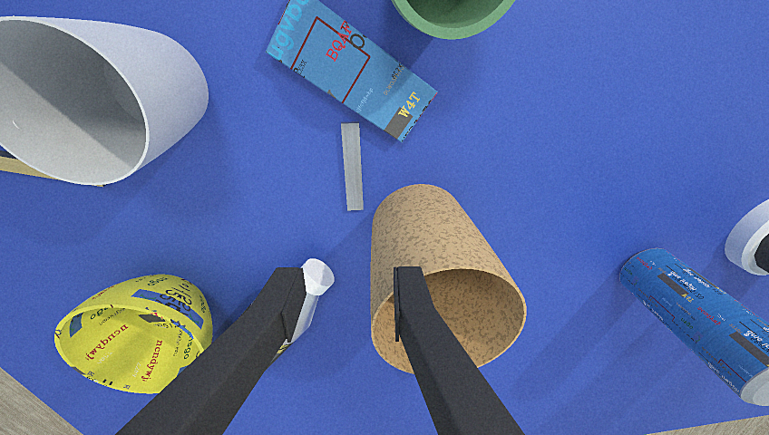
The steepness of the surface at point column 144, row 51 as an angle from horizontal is 88°.
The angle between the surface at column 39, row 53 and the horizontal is 88°.
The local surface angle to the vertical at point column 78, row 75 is 5°.
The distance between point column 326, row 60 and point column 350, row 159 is 2.8 inches.
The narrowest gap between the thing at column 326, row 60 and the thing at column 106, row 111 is 1.8 inches.
